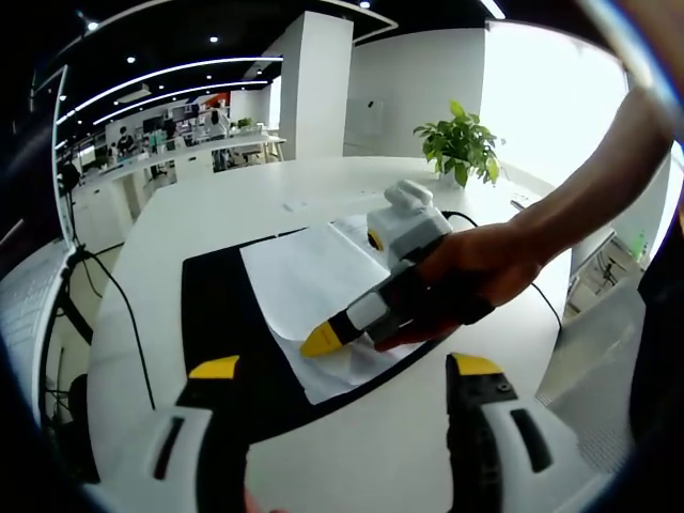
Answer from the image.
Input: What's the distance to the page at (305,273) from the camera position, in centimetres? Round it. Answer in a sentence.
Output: The estimated depth of the page at (305,273) from the camera is 33 centimetres.
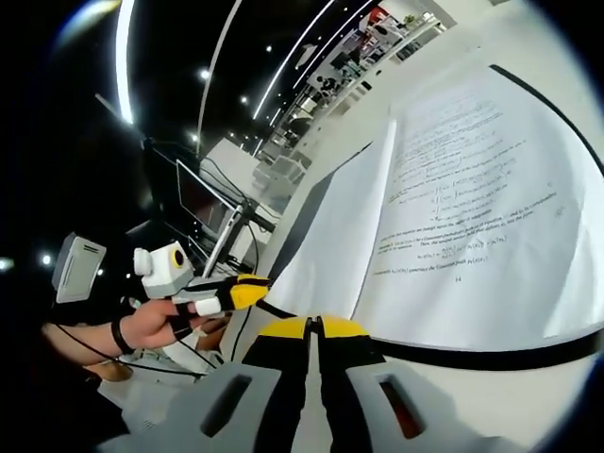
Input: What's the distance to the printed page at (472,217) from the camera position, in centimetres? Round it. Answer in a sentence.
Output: The estimated depth of the printed page at (472,217) from the camera is 9 centimetres.
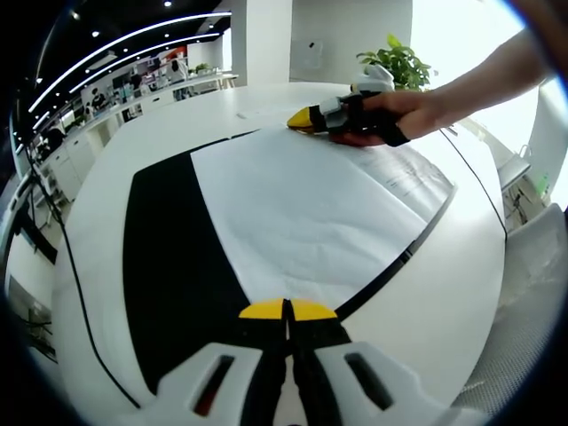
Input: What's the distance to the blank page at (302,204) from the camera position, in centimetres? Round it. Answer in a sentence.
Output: The estimated depth of the blank page at (302,204) from the camera is 19 centimetres.
